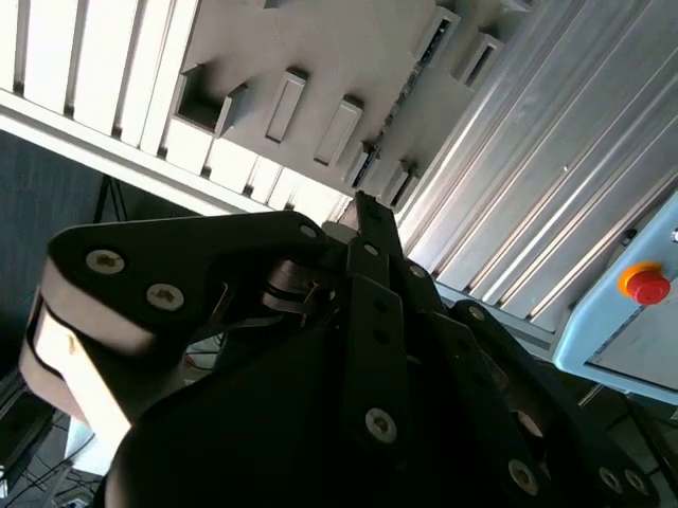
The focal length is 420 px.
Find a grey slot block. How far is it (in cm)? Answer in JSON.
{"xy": [350, 111], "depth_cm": 32.1}
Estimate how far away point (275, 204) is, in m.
0.386
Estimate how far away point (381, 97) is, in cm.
32.5
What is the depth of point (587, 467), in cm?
8.4
